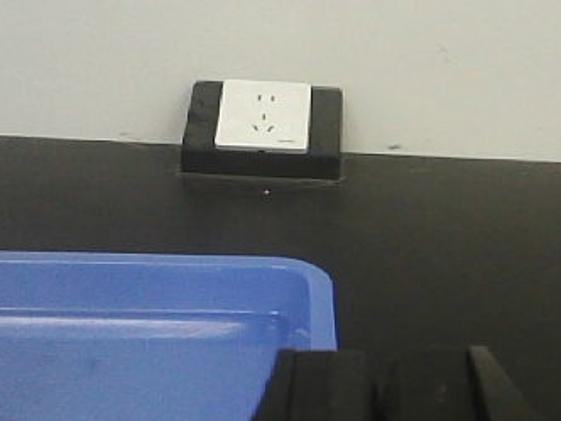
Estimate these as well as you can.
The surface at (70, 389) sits 18.2 inches from the camera.
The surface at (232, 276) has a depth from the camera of 21.0 inches.
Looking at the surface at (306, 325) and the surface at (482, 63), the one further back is the surface at (482, 63).
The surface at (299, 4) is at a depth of 31.9 inches.
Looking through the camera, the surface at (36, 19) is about 33.0 inches away.
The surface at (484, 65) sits 32.2 inches from the camera.
